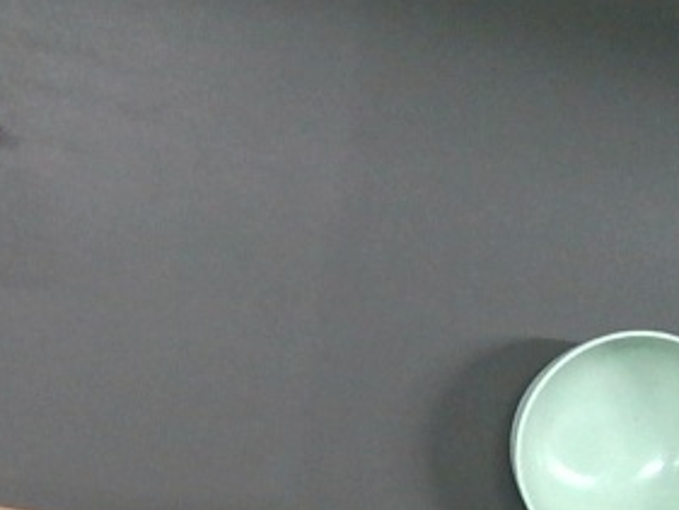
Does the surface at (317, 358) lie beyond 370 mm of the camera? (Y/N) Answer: Y
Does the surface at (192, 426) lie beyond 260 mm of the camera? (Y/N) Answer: Y
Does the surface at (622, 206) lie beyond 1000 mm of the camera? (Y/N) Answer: N
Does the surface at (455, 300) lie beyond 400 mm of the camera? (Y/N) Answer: Y
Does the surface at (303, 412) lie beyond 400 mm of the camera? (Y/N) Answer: Y
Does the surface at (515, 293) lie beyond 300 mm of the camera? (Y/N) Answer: Y
